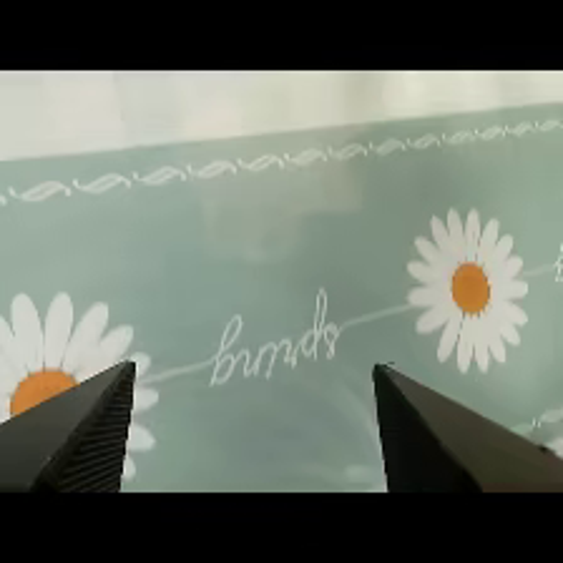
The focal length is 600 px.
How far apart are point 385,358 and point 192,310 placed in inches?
5.70

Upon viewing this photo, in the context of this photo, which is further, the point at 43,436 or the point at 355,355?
the point at 355,355

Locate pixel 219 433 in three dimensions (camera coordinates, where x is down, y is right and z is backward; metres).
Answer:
(0.086, -0.026, -0.365)

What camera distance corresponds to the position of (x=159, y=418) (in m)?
0.350

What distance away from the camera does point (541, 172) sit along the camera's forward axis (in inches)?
19.94

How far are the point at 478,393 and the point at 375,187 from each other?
17.4cm

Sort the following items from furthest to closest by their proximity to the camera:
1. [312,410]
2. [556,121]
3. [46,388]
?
[556,121]
[312,410]
[46,388]

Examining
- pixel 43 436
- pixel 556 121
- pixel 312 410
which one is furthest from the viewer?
pixel 556 121

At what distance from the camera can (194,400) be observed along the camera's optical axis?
0.360m

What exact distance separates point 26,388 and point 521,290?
14.83 inches

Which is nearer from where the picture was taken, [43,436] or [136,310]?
[43,436]

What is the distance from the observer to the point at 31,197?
0.330m

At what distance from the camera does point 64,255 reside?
335 millimetres

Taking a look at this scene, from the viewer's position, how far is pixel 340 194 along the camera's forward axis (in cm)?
41.8

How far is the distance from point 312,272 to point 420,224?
101 millimetres

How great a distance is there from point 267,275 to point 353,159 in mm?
109

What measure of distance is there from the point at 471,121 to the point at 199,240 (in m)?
0.250

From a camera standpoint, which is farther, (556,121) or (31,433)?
(556,121)

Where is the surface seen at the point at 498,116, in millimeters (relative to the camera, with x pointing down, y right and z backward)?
(-141, 192, -489)

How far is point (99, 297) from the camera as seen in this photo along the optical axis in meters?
0.341

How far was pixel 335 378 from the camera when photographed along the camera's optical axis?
1.321ft

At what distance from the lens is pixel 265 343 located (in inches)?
15.08

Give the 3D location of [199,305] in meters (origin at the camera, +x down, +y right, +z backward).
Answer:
(0.009, -0.038, -0.366)
